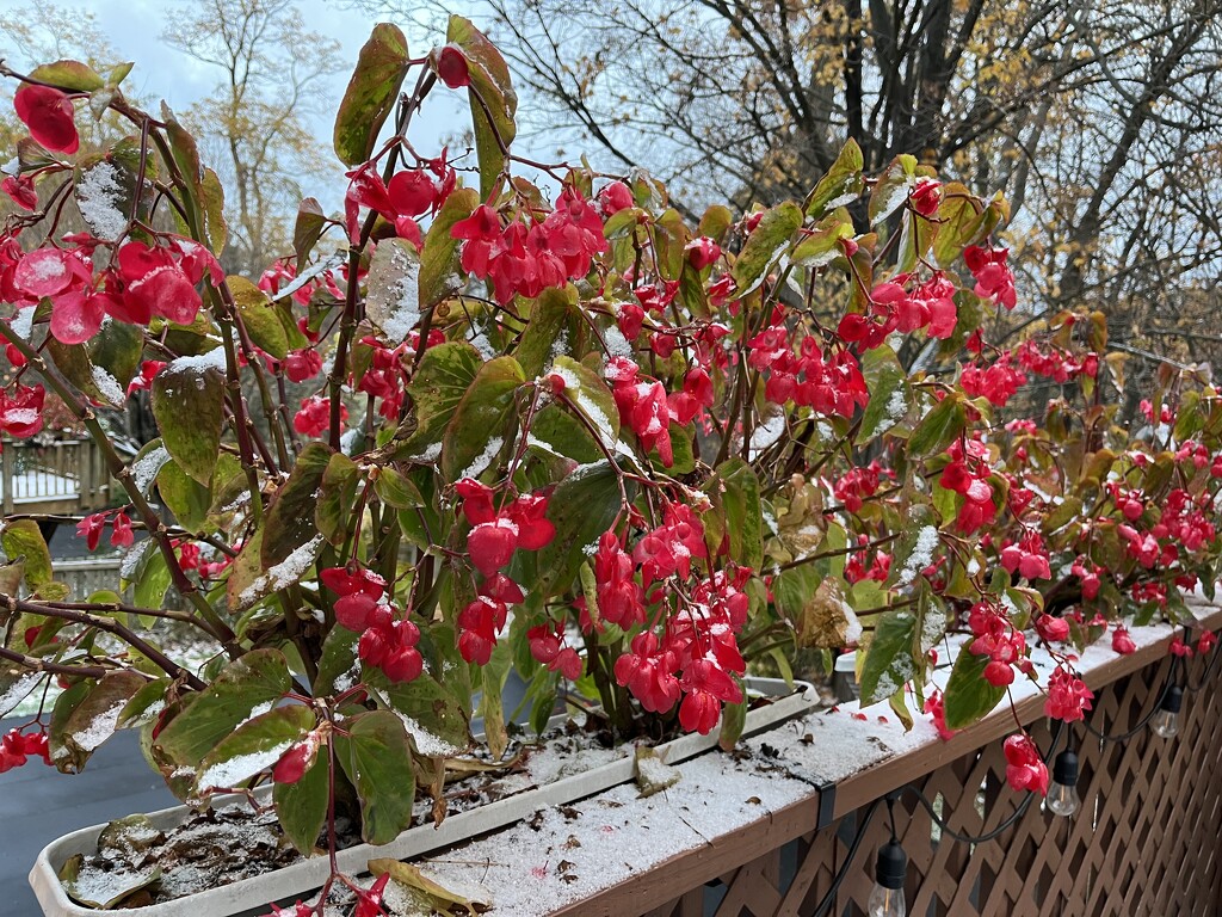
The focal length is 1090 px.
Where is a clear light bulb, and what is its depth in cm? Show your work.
Location: (1063, 785)
Opposite edges: (1061, 816), (1067, 749)
Size in the image = √((1067 − 1061)² + (816 − 749)²) = 67 px
Physical size ≈ 9.0 cm
Distance = focal length × physical size / size in the image = 1090 × 9.0 / 67 = 146.4 cm
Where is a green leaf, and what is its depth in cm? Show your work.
Location: (491, 97)
Opposite edges: (468, 20), (488, 197)
Size in the image = √((488 − 468)² + (197 − 20)²) = 178 px
Physical size ≈ 11.3 cm
Distance = focal length × physical size / size in the image = 1090 × 11.3 / 178 = 69.2 cm
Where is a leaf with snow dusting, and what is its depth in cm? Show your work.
Location: (224, 706)
Opposite edges: (164, 756), (284, 657)
Size in the image = √((284 − 164)² + (756 − 657)²) = 156 px
Physical size ≈ 10.6 cm
Distance = focal length × physical size / size in the image = 1090 × 10.6 / 156 = 74.1 cm
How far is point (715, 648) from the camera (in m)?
0.74
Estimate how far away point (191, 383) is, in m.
0.75
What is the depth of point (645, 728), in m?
1.22
